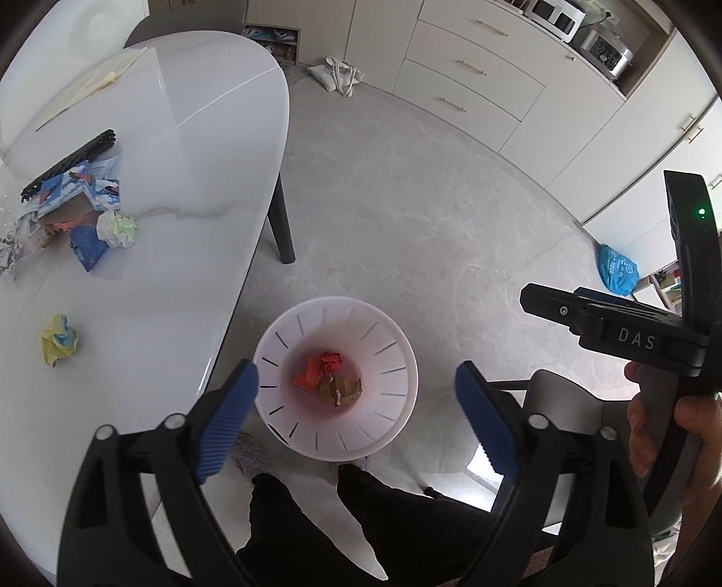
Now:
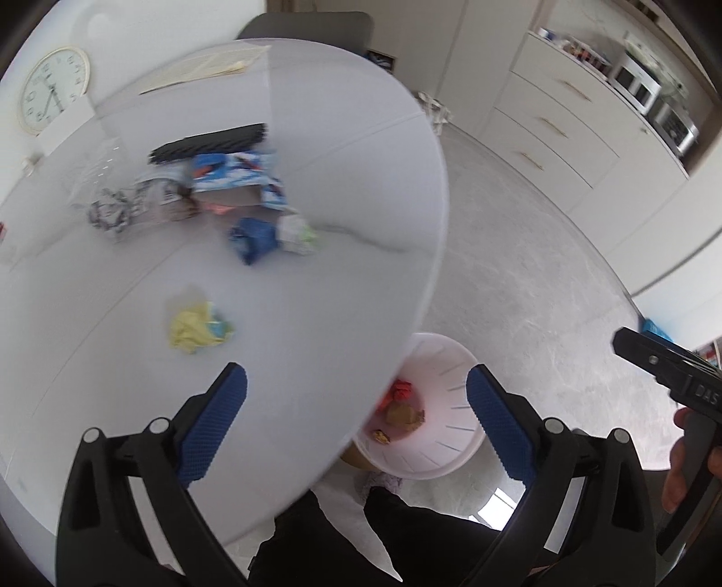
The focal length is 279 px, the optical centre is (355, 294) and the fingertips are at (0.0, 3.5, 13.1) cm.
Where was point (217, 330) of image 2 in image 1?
[66, 340]
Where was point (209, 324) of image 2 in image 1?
[59, 336]
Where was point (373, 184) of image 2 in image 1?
[200, 153]
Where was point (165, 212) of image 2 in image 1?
[34, 243]
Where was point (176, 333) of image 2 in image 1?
[45, 350]
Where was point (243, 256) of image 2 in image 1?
[83, 264]
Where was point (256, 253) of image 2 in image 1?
[89, 258]
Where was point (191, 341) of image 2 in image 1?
[52, 355]
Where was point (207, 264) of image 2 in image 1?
[65, 280]
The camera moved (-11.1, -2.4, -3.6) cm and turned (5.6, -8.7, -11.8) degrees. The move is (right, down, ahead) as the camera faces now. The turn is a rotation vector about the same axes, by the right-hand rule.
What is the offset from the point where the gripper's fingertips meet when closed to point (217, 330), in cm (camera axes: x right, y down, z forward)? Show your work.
Same point in image 1: (66, 340)
Lens distortion: too large to triangulate
Estimated depth: about 19.9 cm
Right of the camera: about -10.9 cm
Down from the camera: about 2.8 cm
From the fingertips = (right, down, depth) - fingertips = (-10.9, 2.8, 19.9) - (0.0, 3.5, 13.1) = (-10.9, -0.7, 6.8) cm
Would the fingertips close on that exact spot? no
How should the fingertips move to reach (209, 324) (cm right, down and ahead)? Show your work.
Same point in image 1: (59, 336)
Lens distortion: too large to triangulate
Estimated depth: about 19.4 cm
Right of the camera: about -11.3 cm
Down from the camera: about 2.3 cm
From the fingertips = (right, down, depth) - fingertips = (-11.3, 2.3, 19.4) - (0.0, 3.5, 13.1) = (-11.3, -1.2, 6.3) cm
Would the fingertips close on that exact spot? no
